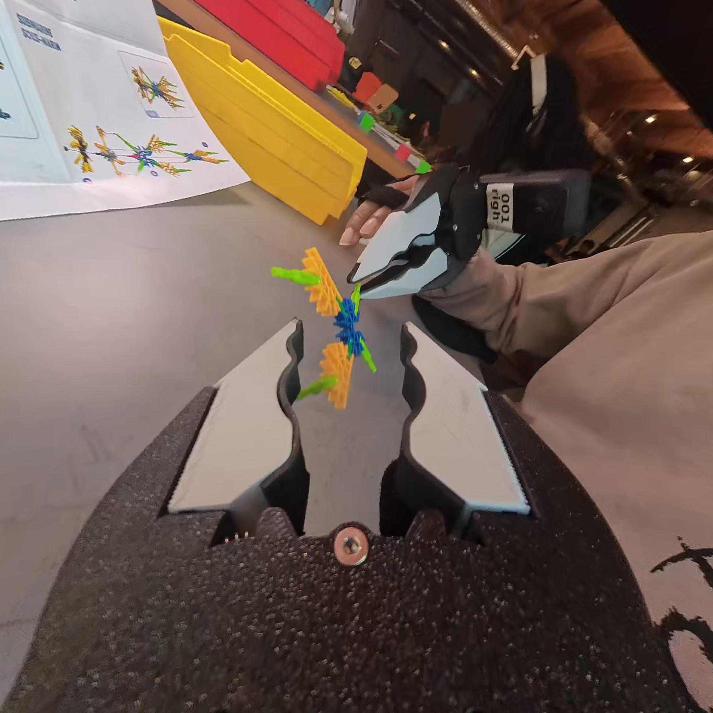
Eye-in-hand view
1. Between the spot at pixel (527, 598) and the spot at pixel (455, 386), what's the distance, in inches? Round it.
Roughly 2 inches.
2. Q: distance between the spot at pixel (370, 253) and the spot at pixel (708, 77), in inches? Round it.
Roughly 196 inches.
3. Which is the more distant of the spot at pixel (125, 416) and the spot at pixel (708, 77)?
The spot at pixel (708, 77).
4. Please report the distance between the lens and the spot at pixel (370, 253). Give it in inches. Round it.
Roughly 8 inches.
